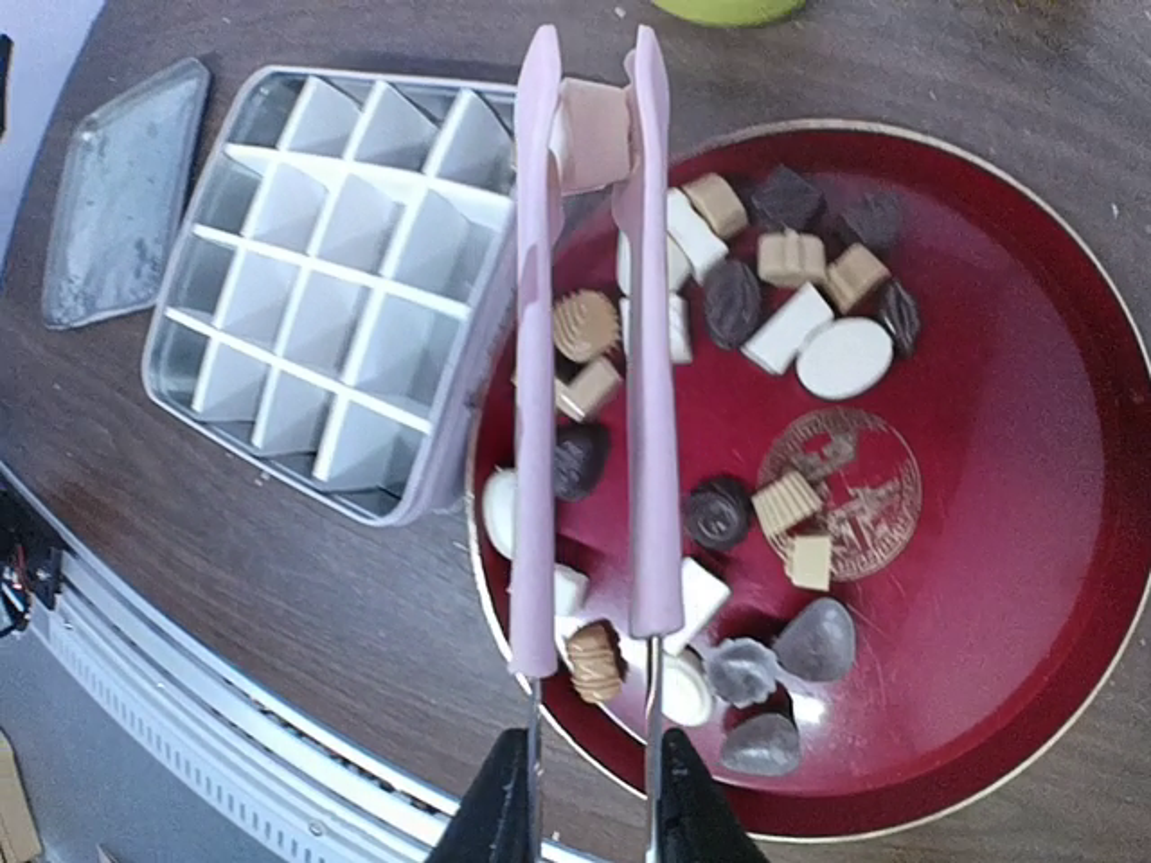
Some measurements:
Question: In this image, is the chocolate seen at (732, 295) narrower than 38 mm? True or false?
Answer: true

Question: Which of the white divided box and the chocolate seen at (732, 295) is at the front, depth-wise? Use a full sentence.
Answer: Measured from the camera, the closer of the white divided box and the chocolate seen at (732, 295) is the chocolate.

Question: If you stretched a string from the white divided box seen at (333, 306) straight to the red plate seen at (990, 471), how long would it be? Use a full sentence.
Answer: The red plate seen at (990, 471) lies at a distance from the white divided box seen at (333, 306) of about 302 mm.

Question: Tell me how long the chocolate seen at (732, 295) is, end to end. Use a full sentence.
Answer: The object referred to as the chocolate seen at (732, 295) is roughly 36 mm long.

